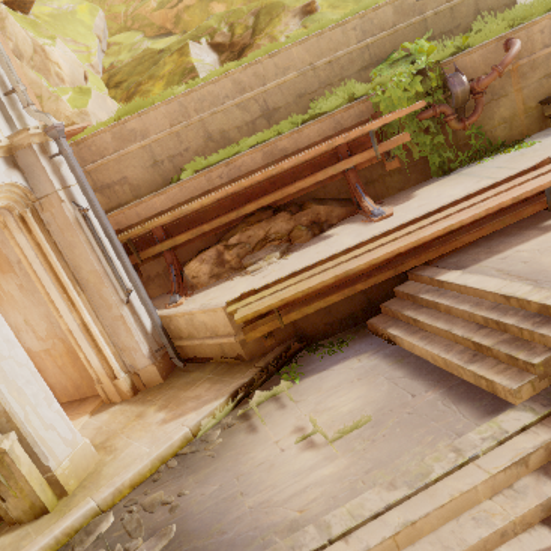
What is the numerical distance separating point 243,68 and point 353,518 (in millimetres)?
9175

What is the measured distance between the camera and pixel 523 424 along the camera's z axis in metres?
4.44

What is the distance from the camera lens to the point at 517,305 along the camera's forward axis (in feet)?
18.2

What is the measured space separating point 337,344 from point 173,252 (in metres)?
4.28

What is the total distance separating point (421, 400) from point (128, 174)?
25.3 feet

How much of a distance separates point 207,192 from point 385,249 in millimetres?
4338

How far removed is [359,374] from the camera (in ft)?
21.1

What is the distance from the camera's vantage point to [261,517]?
178 inches

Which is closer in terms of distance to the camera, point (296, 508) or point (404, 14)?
point (296, 508)

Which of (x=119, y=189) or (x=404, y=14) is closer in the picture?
(x=119, y=189)

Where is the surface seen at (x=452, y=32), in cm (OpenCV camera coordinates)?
(384, -522, 1142)

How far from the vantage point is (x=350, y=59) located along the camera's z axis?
11.0 metres

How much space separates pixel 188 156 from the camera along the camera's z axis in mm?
10562

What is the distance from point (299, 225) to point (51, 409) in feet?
18.2

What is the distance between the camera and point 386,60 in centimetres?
1107

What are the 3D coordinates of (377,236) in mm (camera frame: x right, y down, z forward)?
(1558, -556, 7631)

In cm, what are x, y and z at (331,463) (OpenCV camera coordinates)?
(58, 200, 492)

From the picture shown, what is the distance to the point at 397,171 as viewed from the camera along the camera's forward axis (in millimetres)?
10115

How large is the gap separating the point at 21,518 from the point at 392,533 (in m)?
4.67

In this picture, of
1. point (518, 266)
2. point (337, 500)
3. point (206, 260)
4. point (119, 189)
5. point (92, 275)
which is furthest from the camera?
point (119, 189)

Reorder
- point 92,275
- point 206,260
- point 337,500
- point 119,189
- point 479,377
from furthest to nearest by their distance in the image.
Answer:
1. point 119,189
2. point 206,260
3. point 92,275
4. point 479,377
5. point 337,500

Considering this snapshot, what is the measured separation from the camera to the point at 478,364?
5.30 metres
